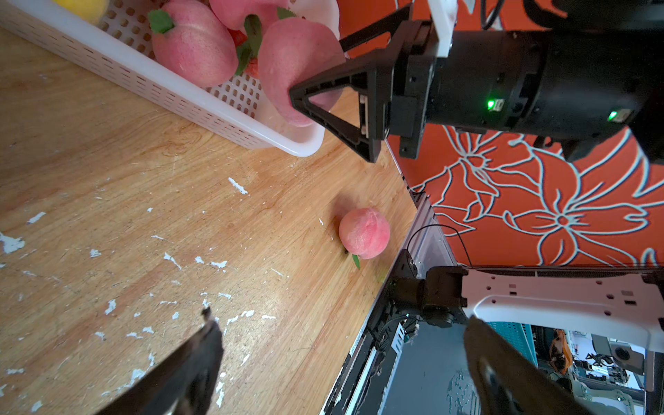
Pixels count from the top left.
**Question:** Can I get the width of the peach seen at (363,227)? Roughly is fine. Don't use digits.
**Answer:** Eight centimetres.

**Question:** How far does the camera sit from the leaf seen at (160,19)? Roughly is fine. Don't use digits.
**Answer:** Twenty centimetres.

